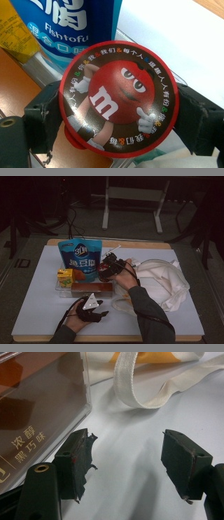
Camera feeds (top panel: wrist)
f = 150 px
Determine the distance from the blue fish-tofu bag at (67, 24) to the spot at pixel (33, 29). (Unit: cm) Round it. 5 cm
Estimate the true distance between the spot at pixel (151, 29) and the spot at pixel (221, 97). (Unit: cm) Round it. 15 cm
Which is nearer to the camera, would you say: the spot at pixel (99, 47) or the spot at pixel (221, 97)? the spot at pixel (99, 47)
Depth order question: does the spot at pixel (151, 29) come after the blue fish-tofu bag at (67, 24) going away from the camera? Write 1 for yes and 0 for no. 1
Is the spot at pixel (54, 85) nearer to the point the photo was taken from than the spot at pixel (181, 36)? Write 1 for yes and 0 for no. 1
The spot at pixel (33, 29) or the spot at pixel (216, 79), which one's closer? the spot at pixel (33, 29)
In three-dimensional space, how far apart are the spot at pixel (54, 85) and the spot at pixel (99, 47) (cm)? Round it. 3 cm
